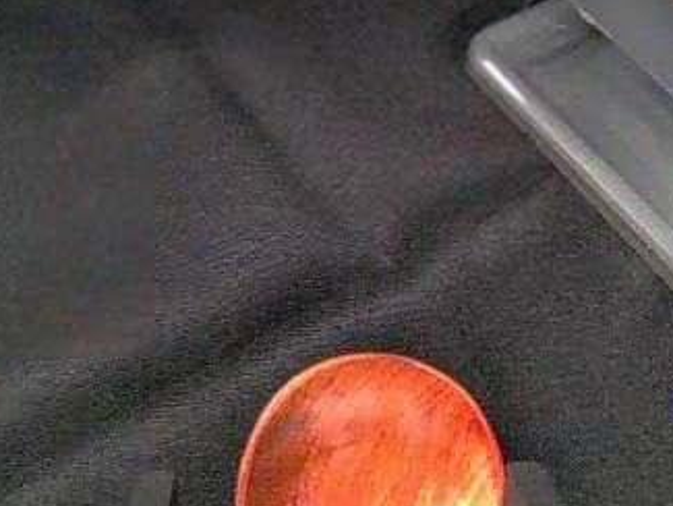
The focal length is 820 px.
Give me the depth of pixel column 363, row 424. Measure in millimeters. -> 203 mm.
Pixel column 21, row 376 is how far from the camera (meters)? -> 0.228 m.
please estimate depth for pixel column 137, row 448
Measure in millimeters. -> 220 mm.
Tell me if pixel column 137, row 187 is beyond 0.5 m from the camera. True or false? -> False.
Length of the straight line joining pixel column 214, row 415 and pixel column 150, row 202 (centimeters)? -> 7.2 cm.
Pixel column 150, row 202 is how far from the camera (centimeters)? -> 25.5 cm.
